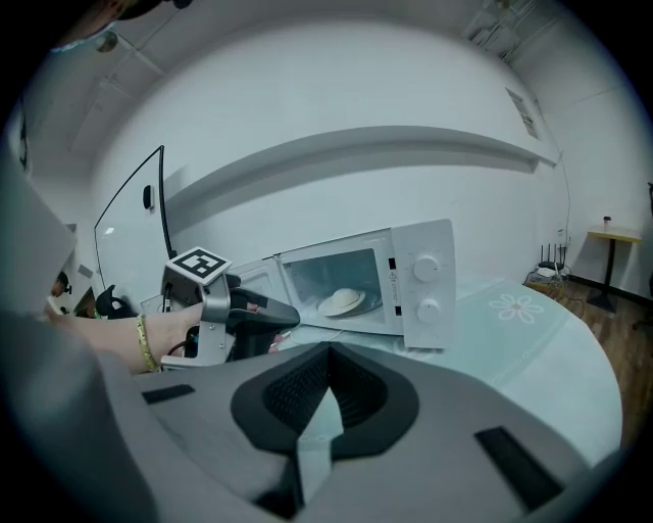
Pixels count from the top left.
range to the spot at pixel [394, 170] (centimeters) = 74.7
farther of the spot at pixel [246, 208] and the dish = spot at pixel [246, 208]
